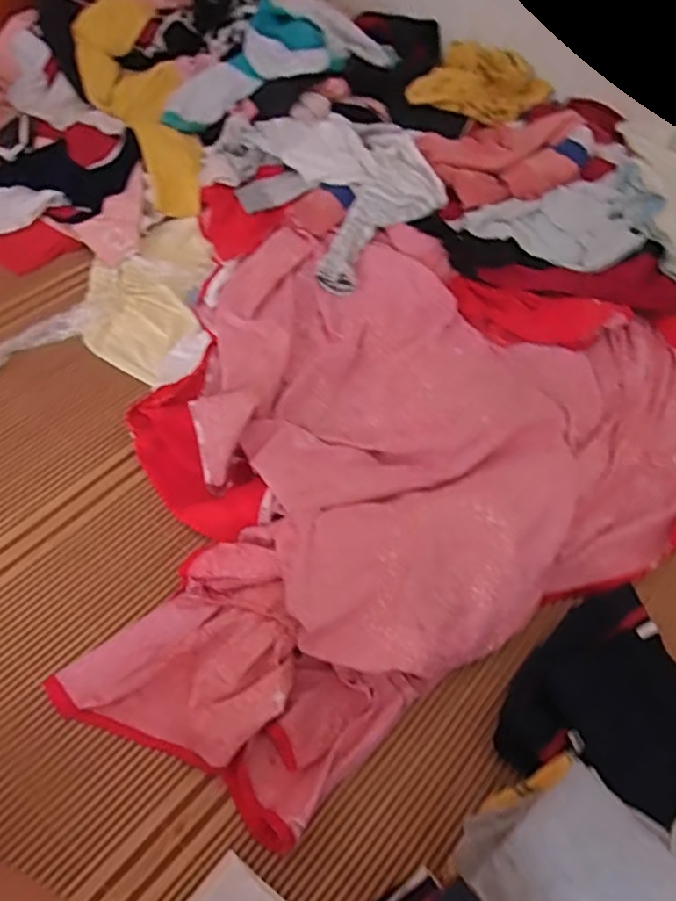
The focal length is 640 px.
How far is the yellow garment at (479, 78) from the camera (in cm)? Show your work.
Opposite edges: (405, 96), (552, 89)
Actual size ≈ 34.3 cm
Apparent size = sqrt((552 - 405)^2 + (96 - 89)^2) = 147 px
Depth = focal length * actual size / apparent size = 640 * 34.3 / 147 = 149.3 cm
